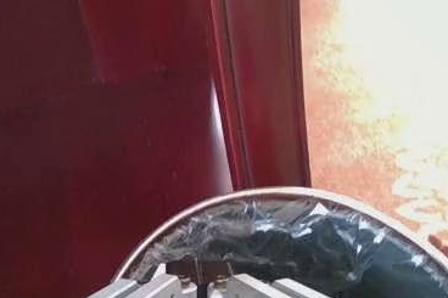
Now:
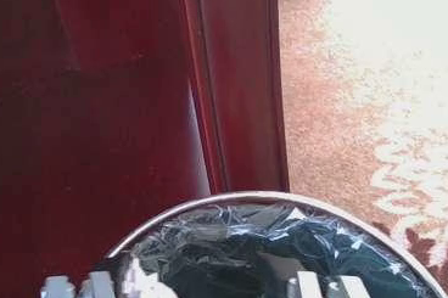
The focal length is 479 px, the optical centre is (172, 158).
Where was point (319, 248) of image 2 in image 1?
[342, 244]
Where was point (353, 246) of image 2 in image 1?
[375, 240]
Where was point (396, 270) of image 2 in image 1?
[418, 262]
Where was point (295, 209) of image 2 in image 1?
[318, 205]
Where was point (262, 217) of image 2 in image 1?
[285, 212]
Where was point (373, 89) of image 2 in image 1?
[393, 100]
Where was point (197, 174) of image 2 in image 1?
[221, 177]
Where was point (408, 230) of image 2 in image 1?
[431, 237]
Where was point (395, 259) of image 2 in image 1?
[417, 251]
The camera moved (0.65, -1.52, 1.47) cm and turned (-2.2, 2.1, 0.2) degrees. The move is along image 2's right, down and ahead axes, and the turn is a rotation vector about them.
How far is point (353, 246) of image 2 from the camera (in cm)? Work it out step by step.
Match in image 1: (375, 240)
Lens distortion: small
With the camera's turn undone = (375, 240) rotated by (2.2, -2.1, -0.2) degrees = (354, 219)
Parallax in y = 219 - 246 = -27 px
Pixels from centre = 219 - 158 = 61 px
Depth = (focal length · move down - pixels from centre · move ahead) / parallax = (479 · (-1.52) - 61 · 1.47) / (-27) = (-728.08 - 89.67) / (-27) = -817.75 / (-27) = 30.3 cm
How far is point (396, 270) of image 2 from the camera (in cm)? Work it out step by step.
Match in image 1: (418, 262)
Lens distortion: small
With the camera's turn undone = (418, 262) rotated by (2.2, -2.1, -0.2) degrees = (395, 240)
Parallax in y = 240 - 270 = -30 px
Pixels from centre = 240 - 158 = 82 px
Depth = (focal length · move down - pixels from centre · move ahead) / parallax = (479 · (-1.52) - 82 · 1.47) / (-30) = (-728.08 - 120.54) / (-30) = -848.62 / (-30) = 28.3 cm
